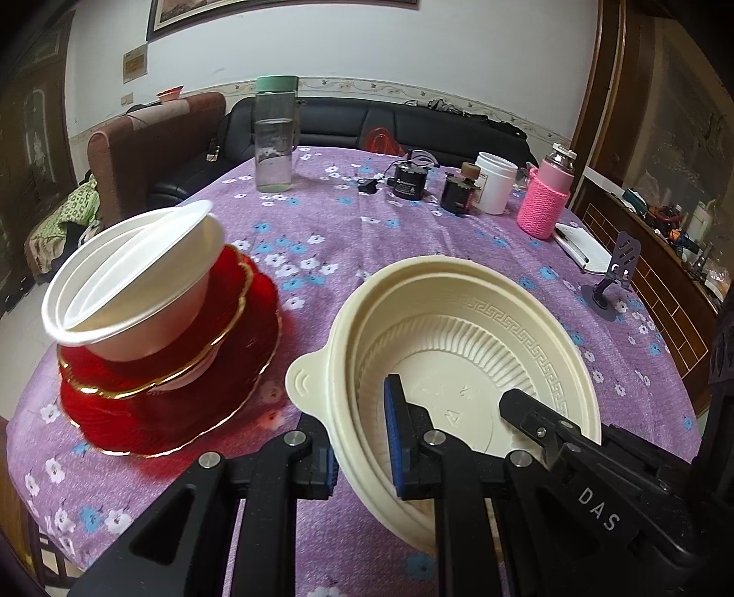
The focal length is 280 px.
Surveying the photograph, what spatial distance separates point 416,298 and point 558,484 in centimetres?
10.8

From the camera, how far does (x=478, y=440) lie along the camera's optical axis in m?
0.135

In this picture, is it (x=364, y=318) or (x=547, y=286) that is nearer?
(x=364, y=318)

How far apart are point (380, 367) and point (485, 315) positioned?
0.234ft

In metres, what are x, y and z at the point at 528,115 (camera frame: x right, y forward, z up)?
(1.047, 1.279, 1.258)

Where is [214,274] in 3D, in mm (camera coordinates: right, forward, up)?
(-116, 192, 26)

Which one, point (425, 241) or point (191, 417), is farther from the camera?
point (425, 241)

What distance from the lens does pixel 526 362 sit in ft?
0.503

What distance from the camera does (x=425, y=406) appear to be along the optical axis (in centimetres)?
14.1

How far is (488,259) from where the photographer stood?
1.218 feet

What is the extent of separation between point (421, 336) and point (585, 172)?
5.244ft

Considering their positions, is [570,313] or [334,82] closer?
[570,313]

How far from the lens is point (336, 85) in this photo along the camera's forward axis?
1304 mm

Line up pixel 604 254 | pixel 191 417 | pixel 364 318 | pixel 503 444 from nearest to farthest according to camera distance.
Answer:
pixel 364 318 → pixel 503 444 → pixel 191 417 → pixel 604 254

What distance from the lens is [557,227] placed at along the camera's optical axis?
0.515m

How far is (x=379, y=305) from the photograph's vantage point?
121 mm

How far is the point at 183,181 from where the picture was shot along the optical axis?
1.037m

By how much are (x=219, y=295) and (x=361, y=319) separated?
0.121 m

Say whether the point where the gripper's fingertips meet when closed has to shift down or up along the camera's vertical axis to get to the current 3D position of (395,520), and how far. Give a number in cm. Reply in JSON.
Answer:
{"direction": "down", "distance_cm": 2.6}

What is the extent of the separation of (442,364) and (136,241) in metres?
0.249

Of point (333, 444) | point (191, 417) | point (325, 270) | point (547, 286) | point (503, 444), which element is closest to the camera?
point (333, 444)

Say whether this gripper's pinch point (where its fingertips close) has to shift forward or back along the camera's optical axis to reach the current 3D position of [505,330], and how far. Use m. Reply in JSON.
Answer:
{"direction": "forward", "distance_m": 0.027}

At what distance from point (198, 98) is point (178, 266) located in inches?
70.69

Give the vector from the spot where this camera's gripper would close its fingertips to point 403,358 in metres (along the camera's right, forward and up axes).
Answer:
(0.020, 0.016, 0.009)

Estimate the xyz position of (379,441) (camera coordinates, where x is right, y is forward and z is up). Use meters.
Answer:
(0.006, 0.120, -0.060)

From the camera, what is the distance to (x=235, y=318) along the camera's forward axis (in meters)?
0.151

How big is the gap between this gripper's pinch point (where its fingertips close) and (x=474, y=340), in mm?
74
